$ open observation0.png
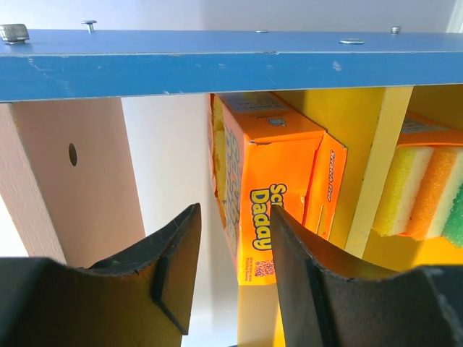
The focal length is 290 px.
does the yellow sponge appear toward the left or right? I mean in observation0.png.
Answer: right
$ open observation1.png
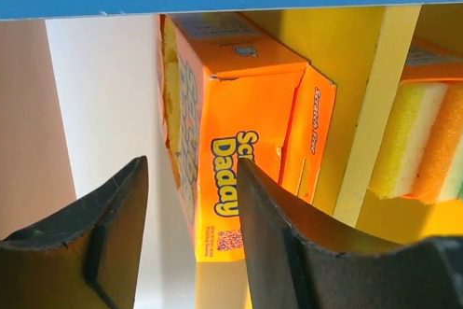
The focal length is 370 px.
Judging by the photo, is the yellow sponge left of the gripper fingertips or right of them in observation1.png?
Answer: right
